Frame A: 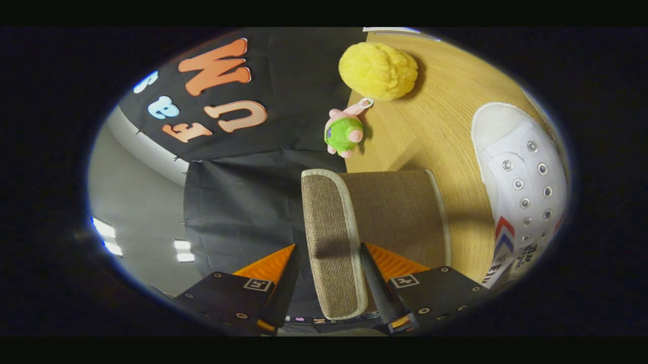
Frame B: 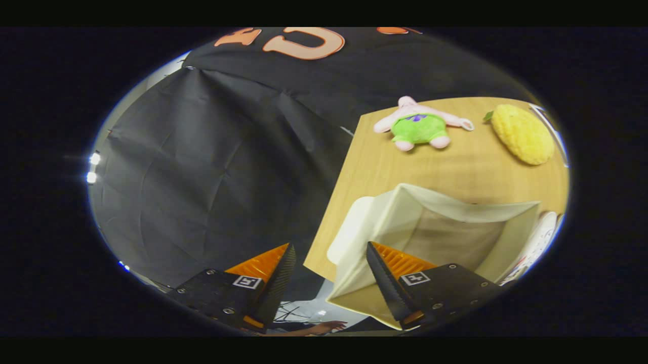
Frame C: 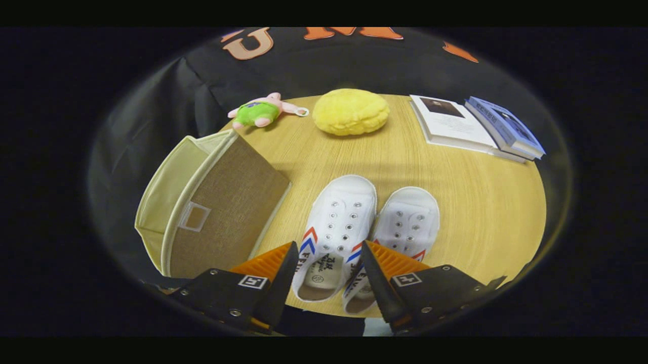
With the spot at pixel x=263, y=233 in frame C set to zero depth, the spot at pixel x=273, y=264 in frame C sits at -14.9 cm.
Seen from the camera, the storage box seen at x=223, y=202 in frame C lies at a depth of 16.0 cm.
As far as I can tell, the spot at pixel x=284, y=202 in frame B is 84.0 cm from the camera.
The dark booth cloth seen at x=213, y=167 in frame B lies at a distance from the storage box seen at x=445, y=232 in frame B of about 80.7 cm.
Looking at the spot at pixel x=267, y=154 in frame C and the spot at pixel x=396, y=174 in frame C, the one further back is the spot at pixel x=267, y=154 in frame C.
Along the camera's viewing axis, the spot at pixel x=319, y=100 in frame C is 29.1 cm out.
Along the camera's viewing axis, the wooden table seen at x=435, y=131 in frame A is 16.1 cm out.
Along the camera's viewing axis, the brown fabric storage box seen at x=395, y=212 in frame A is 16.0 cm out.
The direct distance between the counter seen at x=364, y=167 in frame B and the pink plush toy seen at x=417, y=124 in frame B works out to 21.9 cm.
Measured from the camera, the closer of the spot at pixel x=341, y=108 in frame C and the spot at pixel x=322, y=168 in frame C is the spot at pixel x=341, y=108 in frame C.
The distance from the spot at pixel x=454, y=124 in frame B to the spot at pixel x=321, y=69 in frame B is 51.9 cm.
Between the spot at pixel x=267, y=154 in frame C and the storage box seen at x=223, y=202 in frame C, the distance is 24.7 cm.
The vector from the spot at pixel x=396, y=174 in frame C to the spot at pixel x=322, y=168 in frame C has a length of 13.6 cm.
